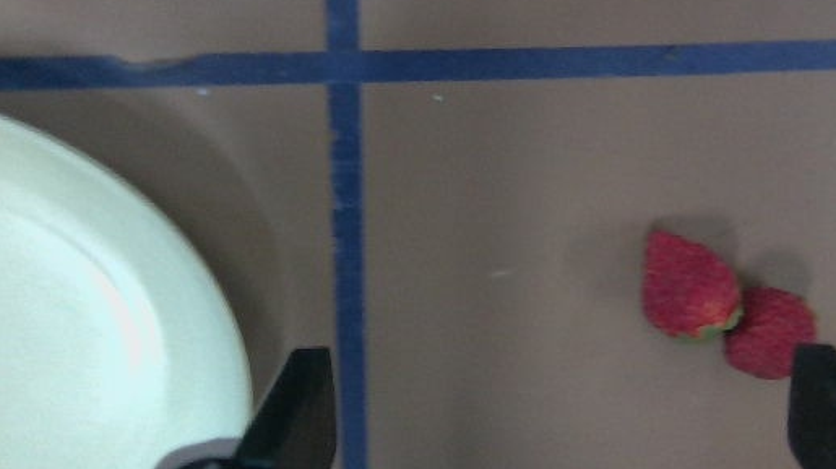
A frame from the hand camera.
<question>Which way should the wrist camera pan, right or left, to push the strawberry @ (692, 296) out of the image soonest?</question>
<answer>left</answer>
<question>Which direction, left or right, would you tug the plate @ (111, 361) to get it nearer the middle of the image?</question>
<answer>right</answer>
